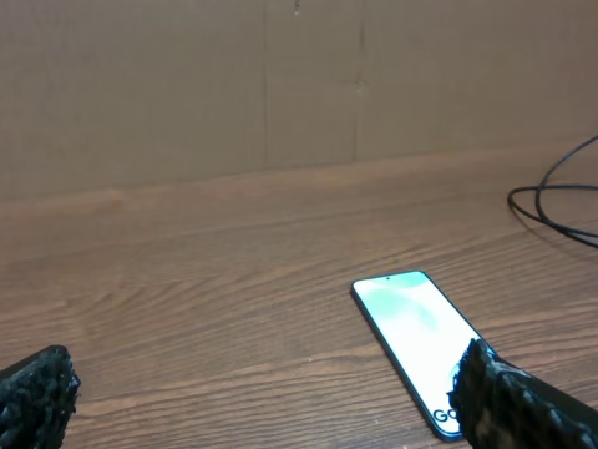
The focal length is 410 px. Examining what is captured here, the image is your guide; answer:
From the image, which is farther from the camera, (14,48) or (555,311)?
(14,48)

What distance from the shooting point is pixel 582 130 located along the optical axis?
77.3 centimetres

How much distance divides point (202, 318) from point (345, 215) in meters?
0.235

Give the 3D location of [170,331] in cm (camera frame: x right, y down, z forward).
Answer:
(-10.8, 8.9, 33.0)

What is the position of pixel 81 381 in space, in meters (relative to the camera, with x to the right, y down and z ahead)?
(-0.159, 0.114, 0.283)

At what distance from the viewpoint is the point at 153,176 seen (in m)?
0.581

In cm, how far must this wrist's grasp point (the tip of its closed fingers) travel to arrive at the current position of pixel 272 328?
24.8

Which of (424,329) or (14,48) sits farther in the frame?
(14,48)

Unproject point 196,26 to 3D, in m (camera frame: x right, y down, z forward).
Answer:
(-0.133, -0.254, 0.512)

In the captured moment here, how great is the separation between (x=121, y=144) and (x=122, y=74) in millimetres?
93

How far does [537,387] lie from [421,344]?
251 mm

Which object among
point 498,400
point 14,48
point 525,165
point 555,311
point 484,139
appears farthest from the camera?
point 484,139

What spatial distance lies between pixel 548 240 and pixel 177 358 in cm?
41.2

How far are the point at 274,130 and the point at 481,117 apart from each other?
0.358 metres

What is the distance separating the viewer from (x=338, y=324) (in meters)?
0.342

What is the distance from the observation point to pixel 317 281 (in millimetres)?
392

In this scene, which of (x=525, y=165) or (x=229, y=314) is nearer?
(x=229, y=314)

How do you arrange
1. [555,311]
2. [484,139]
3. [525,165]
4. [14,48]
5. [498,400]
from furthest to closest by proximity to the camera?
[484,139]
[525,165]
[14,48]
[555,311]
[498,400]

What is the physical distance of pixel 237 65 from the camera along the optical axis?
54.8 cm

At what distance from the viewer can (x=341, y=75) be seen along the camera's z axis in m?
0.599

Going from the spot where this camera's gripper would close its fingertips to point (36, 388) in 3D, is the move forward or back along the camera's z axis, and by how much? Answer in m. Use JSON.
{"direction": "back", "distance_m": 0.018}

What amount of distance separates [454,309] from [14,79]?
0.559 meters

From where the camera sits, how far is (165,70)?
0.524 meters

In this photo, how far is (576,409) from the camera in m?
0.069

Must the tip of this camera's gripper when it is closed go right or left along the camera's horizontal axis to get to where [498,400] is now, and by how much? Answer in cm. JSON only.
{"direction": "right", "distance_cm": 4.8}

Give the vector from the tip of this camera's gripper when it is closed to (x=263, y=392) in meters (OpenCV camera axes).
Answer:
(-0.018, 0.084, 0.187)

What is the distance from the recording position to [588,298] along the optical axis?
38.0 cm
